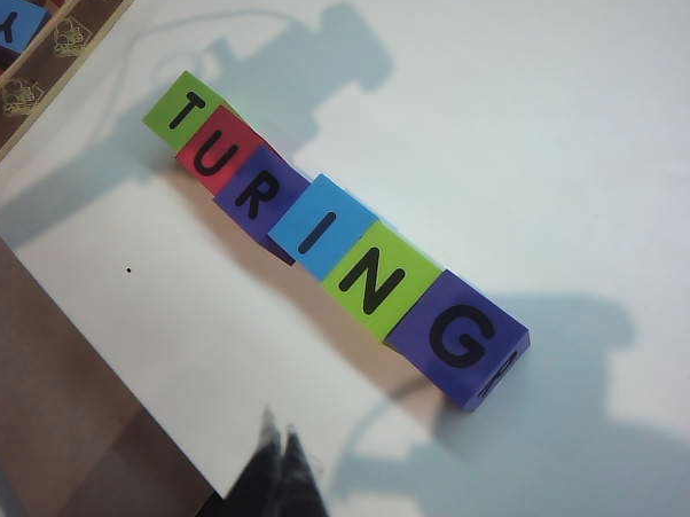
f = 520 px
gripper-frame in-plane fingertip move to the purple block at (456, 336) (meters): right 0.070 and down 0.096
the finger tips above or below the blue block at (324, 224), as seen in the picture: below
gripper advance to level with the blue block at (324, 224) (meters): 0.206
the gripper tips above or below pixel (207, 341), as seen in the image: below
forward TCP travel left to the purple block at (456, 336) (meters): 0.137
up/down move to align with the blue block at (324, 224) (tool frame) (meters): down 0.072
